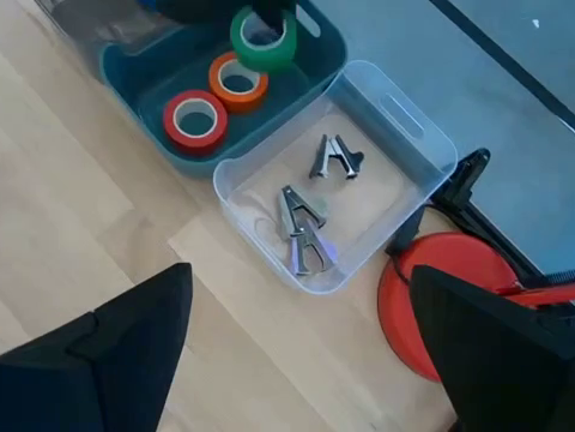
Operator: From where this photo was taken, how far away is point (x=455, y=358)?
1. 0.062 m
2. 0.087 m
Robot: 2. 0.087 m
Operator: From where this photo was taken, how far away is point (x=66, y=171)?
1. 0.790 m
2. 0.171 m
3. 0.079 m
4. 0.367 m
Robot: 4. 0.367 m
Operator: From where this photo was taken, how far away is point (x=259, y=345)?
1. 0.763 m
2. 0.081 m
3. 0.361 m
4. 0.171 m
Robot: 3. 0.361 m
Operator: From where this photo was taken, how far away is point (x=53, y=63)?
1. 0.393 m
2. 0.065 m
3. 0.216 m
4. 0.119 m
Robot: 1. 0.393 m
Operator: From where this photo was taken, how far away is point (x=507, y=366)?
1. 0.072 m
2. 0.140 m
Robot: 1. 0.072 m
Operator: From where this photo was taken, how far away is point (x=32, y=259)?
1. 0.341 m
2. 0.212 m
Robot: 1. 0.341 m
